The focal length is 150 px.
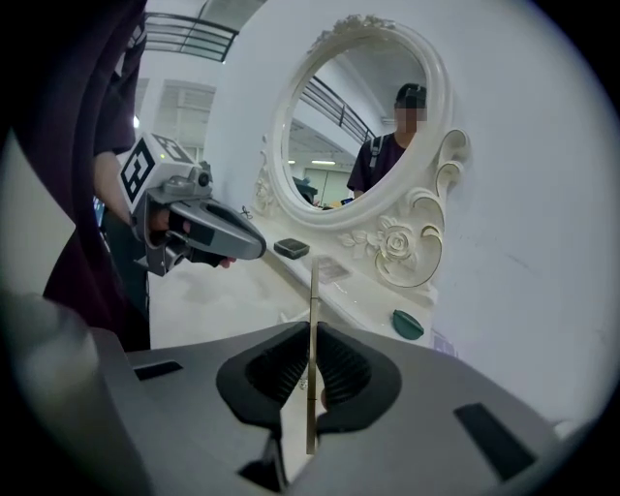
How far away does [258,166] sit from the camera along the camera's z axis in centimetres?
54.5

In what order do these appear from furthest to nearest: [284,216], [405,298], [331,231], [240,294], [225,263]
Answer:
[284,216]
[331,231]
[240,294]
[405,298]
[225,263]

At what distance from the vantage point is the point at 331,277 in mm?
275

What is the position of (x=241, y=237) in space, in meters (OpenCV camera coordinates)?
(-0.072, -0.013, 0.138)

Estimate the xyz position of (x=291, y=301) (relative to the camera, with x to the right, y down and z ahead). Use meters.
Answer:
(-0.052, 0.118, 0.329)

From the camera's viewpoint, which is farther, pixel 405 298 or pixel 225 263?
pixel 405 298

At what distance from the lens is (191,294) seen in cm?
26.4

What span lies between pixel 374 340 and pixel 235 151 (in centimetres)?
100.1

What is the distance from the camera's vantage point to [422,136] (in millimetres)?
184

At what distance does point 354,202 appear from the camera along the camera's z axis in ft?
0.97

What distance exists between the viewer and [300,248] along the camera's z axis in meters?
0.33

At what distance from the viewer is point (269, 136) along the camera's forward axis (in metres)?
0.45

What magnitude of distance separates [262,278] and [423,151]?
0.45 meters

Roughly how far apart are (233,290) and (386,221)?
36.6cm

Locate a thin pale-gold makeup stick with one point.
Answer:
[312,310]

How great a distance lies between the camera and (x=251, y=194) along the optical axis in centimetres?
61.3

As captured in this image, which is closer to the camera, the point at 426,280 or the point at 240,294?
the point at 426,280

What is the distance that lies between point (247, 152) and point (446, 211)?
795mm
